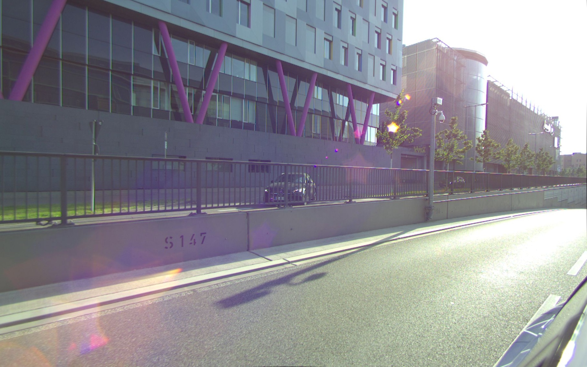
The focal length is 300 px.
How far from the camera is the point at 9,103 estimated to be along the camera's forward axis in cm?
1657

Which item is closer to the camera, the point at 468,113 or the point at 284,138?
the point at 284,138

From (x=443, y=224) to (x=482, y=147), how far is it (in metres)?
29.4

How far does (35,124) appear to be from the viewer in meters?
17.3

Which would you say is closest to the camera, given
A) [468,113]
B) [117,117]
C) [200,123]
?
[117,117]

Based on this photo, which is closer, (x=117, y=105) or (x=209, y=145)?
(x=117, y=105)

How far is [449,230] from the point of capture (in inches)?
381

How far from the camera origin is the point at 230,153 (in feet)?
83.9

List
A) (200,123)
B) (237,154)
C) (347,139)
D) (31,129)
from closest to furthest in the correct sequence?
1. (31,129)
2. (200,123)
3. (237,154)
4. (347,139)

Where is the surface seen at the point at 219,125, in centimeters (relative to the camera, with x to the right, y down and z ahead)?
(-574, -427, 2488)

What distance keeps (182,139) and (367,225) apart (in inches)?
703

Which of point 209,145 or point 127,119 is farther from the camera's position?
point 209,145

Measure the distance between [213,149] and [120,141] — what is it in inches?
265

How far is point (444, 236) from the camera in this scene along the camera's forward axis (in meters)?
8.48

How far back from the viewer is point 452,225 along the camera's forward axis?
10.7 metres

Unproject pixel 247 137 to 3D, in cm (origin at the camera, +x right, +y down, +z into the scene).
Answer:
(-373, -357, 2664)

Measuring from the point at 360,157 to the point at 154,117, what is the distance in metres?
24.3

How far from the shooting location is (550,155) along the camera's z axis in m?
53.7

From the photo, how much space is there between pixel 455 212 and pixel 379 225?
5917 millimetres

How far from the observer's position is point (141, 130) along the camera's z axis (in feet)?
69.0

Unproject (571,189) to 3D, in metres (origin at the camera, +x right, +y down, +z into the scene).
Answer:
(33.10, 1.03, 35.57)

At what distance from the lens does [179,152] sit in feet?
74.8

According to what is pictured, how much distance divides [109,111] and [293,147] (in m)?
15.9
